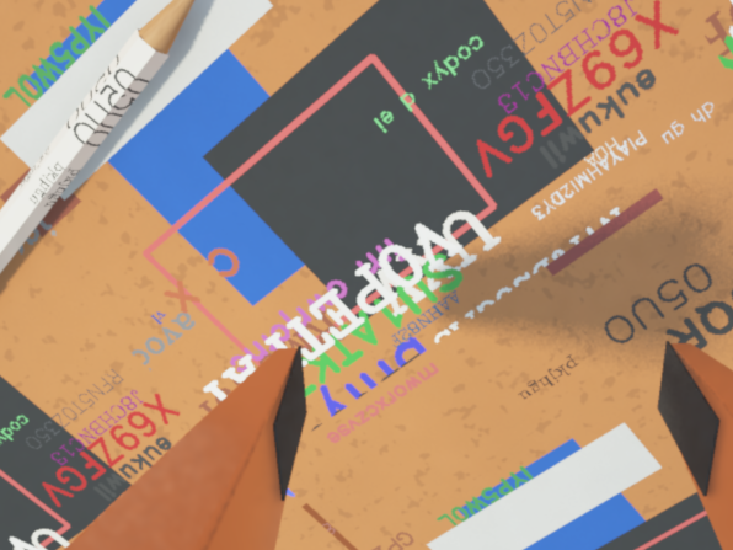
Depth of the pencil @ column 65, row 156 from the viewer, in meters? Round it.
Approx. 0.17 m.
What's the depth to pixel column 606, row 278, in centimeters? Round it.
Approx. 18 cm.
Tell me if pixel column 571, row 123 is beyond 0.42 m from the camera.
No.
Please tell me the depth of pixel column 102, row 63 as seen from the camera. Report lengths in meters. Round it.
Approx. 0.17 m.
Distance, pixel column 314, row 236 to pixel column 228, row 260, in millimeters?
Approx. 24 mm.
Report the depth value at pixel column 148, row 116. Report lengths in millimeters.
Approx. 176 mm.
